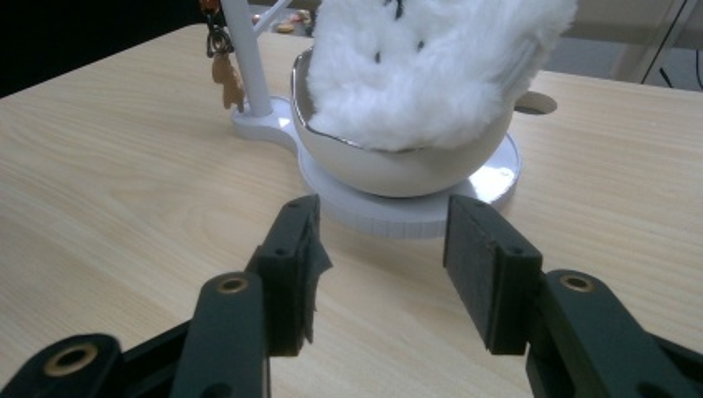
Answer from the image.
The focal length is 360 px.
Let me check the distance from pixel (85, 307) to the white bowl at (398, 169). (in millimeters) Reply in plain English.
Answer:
Around 194 millimetres.
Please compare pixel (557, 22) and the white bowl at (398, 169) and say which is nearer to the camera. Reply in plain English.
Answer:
pixel (557, 22)
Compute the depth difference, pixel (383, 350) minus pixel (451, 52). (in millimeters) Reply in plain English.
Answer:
Pixel (383, 350) is farther by 30 millimetres.
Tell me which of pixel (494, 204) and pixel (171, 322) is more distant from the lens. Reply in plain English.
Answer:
Pixel (494, 204) is the more distant one.
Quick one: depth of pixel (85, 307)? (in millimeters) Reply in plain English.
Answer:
205 millimetres.
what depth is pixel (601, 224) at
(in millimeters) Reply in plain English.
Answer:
Close to 232 millimetres.
